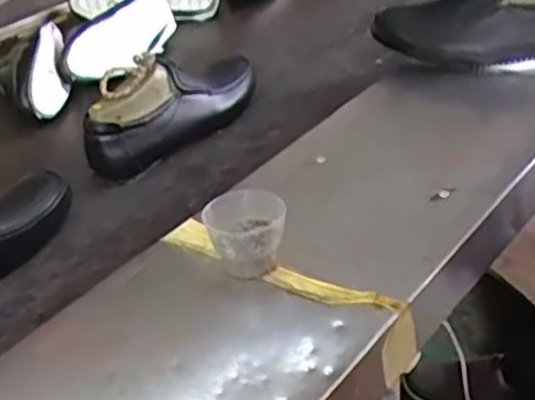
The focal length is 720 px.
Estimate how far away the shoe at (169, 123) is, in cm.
85.9
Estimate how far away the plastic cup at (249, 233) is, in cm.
58.6
